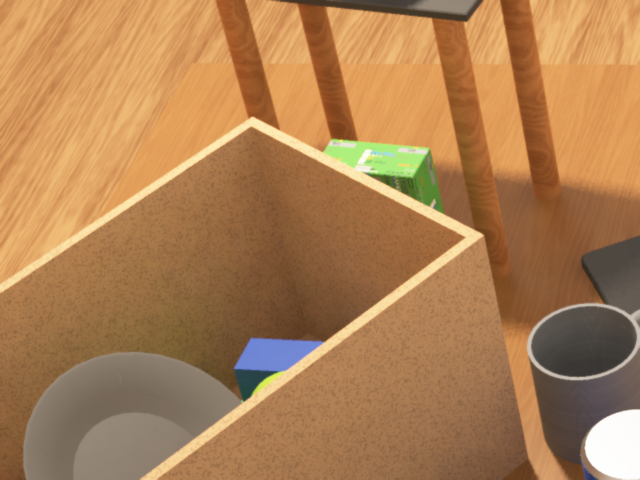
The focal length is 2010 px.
Guess how far the point at (x=98, y=154) is from the lens.
Answer:
10.1 ft
Guess how far the point at (x=106, y=411) is from the lens.
Answer:
4.8 ft
Guess how far the point at (x=45, y=50) is from the lens.
Answer:
11.0 ft
Guess how far the point at (x=393, y=348) is from the lens.
Answer:
4.5 ft
Guess how far the point at (x=455, y=38) is from the lens.
Answer:
5.1 ft
Guess how far the point at (x=348, y=109) is from the lens.
Answer:
6.0 ft
If I'm looking through this camera, how far away is the point at (x=105, y=248)?
Answer:
5.0 ft
